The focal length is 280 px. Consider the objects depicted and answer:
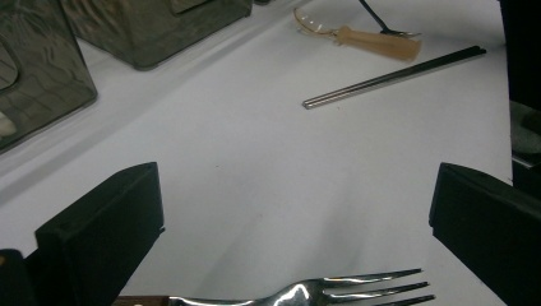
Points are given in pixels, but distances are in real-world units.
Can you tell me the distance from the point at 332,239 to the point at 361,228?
0.018 meters

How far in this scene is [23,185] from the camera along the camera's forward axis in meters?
0.138

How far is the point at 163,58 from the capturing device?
21.5 cm

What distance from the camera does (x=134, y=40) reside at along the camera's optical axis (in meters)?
0.191

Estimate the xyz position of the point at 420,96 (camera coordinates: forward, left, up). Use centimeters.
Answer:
(23.0, -12.7, 4.7)

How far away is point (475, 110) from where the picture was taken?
0.745 feet

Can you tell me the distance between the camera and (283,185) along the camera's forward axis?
15.6cm

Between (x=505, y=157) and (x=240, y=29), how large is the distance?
24.3 centimetres

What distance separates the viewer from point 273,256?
0.423 feet

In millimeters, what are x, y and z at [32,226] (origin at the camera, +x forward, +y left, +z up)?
(126, 109, -34)

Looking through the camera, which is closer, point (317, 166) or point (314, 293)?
point (314, 293)

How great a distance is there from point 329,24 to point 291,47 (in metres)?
0.075

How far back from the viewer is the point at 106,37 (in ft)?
0.669

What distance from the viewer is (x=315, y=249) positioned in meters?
0.134

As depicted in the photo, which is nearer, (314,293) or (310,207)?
(314,293)

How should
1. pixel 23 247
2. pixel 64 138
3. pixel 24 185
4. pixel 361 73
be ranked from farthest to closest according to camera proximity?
pixel 361 73 > pixel 64 138 > pixel 24 185 > pixel 23 247

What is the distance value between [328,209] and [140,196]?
0.337ft

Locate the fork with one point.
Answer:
(296, 293)
